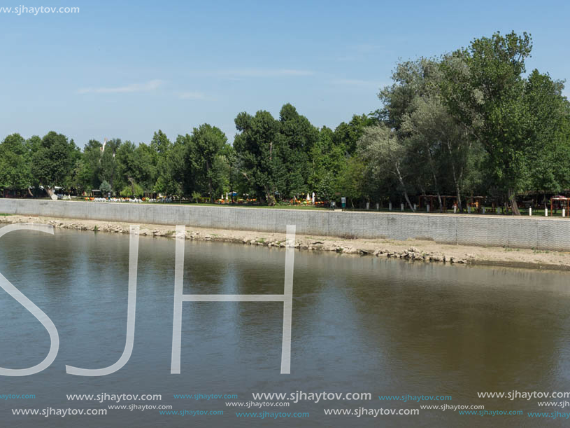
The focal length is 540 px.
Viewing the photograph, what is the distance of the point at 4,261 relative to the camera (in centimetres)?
3762

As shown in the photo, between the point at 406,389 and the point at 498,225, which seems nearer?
the point at 406,389

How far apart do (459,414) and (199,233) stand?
4183cm

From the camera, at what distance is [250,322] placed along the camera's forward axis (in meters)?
22.7

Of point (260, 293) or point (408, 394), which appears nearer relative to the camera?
point (408, 394)

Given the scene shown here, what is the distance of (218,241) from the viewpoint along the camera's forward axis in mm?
51630

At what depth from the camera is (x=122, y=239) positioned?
54.3 m

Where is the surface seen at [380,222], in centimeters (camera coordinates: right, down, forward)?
(804, 71, 4551)

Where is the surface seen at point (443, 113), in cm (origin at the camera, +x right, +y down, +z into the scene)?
(1656, -1055, 5632)

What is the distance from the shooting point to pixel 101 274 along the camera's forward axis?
33681mm

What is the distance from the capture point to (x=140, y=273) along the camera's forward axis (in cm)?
3403

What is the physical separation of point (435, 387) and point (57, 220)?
6468 centimetres

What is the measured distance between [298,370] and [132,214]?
51.7 metres

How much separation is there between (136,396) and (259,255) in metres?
27.2

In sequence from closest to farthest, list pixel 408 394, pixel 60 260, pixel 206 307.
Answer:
1. pixel 408 394
2. pixel 206 307
3. pixel 60 260

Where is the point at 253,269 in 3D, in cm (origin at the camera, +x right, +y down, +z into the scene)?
(-207, 365, 3575)

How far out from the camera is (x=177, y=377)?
16690 millimetres

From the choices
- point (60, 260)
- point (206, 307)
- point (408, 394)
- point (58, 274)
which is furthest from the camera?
point (60, 260)

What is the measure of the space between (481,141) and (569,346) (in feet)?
119

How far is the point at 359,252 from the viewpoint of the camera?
42.6 meters

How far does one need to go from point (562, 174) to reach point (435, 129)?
63.0ft

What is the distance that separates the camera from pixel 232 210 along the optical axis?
5636 cm

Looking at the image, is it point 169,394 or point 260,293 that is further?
point 260,293
